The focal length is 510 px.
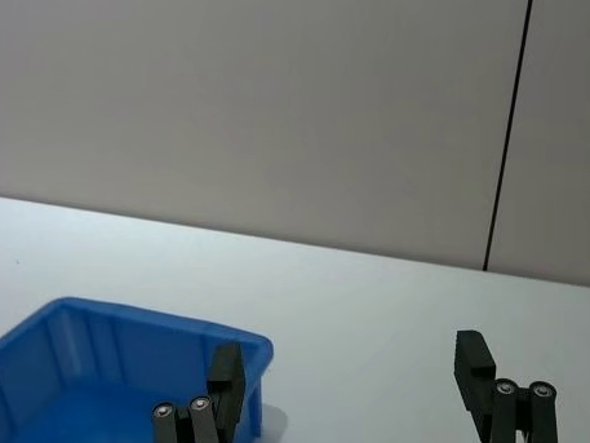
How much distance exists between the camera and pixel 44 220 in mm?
669

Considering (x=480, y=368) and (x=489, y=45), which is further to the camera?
(x=489, y=45)

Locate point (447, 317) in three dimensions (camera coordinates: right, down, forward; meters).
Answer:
(0.147, 0.092, 0.479)

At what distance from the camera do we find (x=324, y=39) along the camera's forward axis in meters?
0.514

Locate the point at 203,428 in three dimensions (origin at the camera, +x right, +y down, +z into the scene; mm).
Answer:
(-24, 55, 137)

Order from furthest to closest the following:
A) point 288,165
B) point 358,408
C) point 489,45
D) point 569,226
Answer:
point 288,165
point 569,226
point 489,45
point 358,408

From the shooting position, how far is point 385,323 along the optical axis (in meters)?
0.475

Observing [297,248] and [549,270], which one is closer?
[549,270]

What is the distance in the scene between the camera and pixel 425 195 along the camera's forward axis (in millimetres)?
541

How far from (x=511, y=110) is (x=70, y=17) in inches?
19.53

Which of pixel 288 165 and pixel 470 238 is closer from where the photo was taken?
pixel 470 238

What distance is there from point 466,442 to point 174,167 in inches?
17.74

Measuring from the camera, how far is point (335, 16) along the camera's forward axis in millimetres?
501

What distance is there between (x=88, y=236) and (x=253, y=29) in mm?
316

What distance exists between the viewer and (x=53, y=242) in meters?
0.618

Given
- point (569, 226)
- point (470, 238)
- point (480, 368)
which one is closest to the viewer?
point (480, 368)

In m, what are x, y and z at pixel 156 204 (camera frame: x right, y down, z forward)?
(-0.177, -0.022, 0.671)

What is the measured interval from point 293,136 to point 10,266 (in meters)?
0.338

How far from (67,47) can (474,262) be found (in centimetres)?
53.1

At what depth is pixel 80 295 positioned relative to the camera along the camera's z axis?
52.7 cm

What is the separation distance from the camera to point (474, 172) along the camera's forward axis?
1.681 feet

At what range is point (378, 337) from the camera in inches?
18.07

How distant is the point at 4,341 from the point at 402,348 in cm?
30.5
